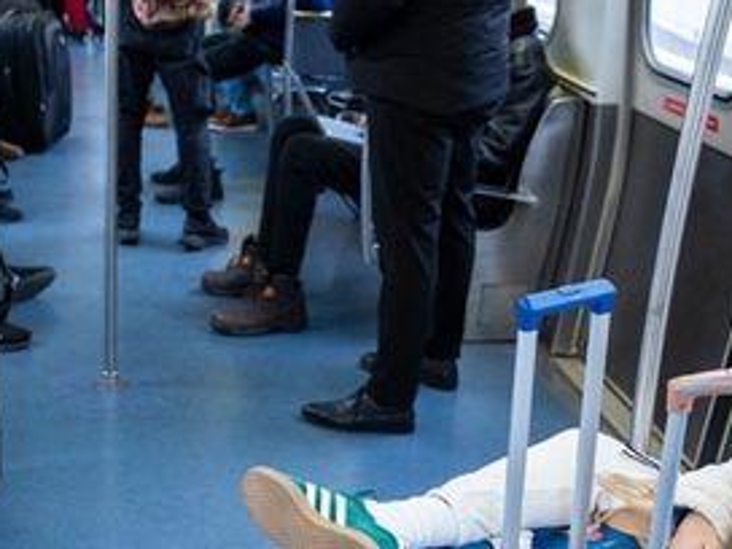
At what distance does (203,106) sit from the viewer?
6365mm

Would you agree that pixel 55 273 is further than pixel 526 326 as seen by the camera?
Yes

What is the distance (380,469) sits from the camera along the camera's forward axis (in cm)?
434

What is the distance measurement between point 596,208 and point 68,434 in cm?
213

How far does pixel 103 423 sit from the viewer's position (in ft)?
14.8

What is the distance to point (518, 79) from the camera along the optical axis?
5.36 meters

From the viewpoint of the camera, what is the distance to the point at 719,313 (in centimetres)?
452

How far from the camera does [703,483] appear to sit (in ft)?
7.81

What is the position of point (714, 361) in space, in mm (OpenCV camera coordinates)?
(1047, 264, 4585)

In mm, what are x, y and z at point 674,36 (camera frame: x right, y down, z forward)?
(1054, -834, 5148)

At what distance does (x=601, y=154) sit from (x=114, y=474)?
2.22 metres

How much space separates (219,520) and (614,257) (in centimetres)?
199

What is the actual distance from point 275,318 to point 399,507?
327cm

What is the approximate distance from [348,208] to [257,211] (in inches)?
42.1

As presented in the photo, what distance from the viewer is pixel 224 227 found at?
6.84m

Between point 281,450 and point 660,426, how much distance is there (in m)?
1.19

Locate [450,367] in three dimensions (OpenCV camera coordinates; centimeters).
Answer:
(28, 32, 500)

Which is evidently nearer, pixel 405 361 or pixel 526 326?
pixel 526 326

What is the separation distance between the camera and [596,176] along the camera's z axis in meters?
5.35

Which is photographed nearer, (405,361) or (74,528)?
(74,528)

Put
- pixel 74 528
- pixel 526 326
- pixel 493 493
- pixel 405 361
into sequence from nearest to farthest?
pixel 526 326
pixel 493 493
pixel 74 528
pixel 405 361

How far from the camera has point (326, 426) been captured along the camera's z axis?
4616mm

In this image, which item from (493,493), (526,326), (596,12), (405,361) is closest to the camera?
(526,326)
